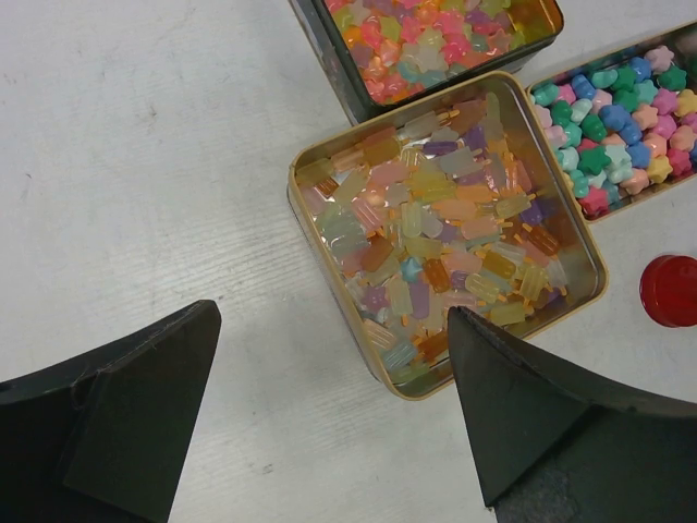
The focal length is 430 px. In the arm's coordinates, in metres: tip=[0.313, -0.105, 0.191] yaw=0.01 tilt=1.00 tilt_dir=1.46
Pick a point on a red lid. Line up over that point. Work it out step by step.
Red lid: at (669, 278)
Going straight down, the gripper lands at: (301, 312)
Gap right in the image ~ 0.316 m
Gap up in the image ~ 0.031 m
Image right, in the arm's axes = (cos(yaw), sin(yaw)) = (cos(0.01), sin(0.01)) = (1.000, 0.010)
Image up, in the arm's axes = (-sin(yaw), cos(yaw)) = (-0.010, 1.000)
Move = gap right * image right + gap up * image up = 0.316 * (1.000, 0.010) + 0.031 * (-0.010, 1.000) = (0.316, 0.034) m
New position = tip + move = (0.313, -0.105) + (0.316, 0.034) = (0.629, -0.071) m
Distance to move = sqrt(0.316**2 + 0.034**2) = 0.318 m
Lined up before the move (within 0.02 m)? 0.318 >= 0.02, so no
